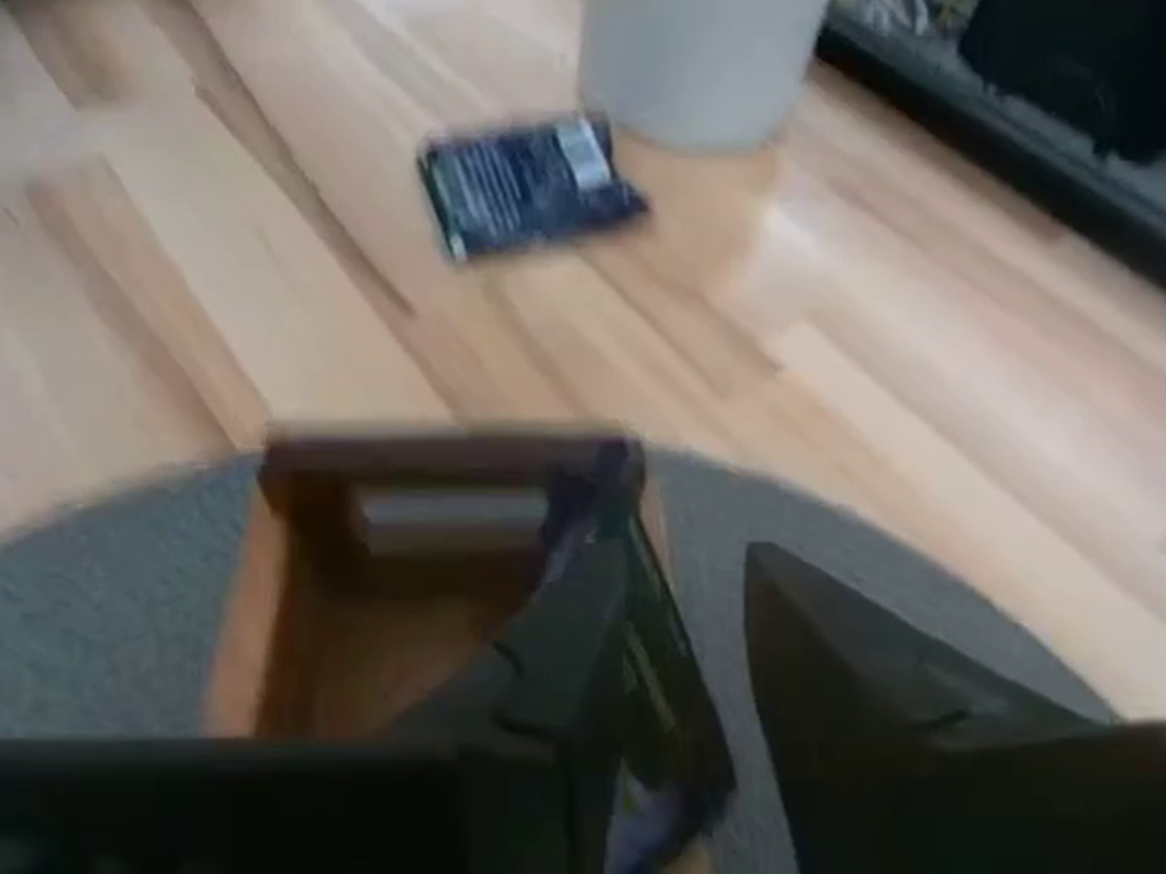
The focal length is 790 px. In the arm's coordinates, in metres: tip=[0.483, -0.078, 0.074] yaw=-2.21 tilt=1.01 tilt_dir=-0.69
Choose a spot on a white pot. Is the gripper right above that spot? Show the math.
White pot: at (690, 59)
Where the gripper would land: (680, 618)
Gap right in the picture ~ 0.020 m
Gap up in the picture ~ 0.234 m
Picture right, in the arm's axes = (cos(yaw), sin(yaw)) = (cos(-2.21), sin(-2.21)) = (-0.597, -0.803)
Picture up, in the arm's axes = (-sin(yaw), cos(yaw)) = (0.803, -0.597)
Move = gap right * picture right + gap up * picture up = 0.020 * (-0.597, -0.803) + 0.234 * (0.803, -0.597) = (0.176, -0.156) m
Target = tip + move = (0.483, -0.078) + (0.176, -0.156) = (0.659, -0.234) m
Distance to move = sqrt(0.176**2 + (-0.156)**2) = 0.235 m
Lined up (within 0.02 m)? 0.235 >= 0.02, so no
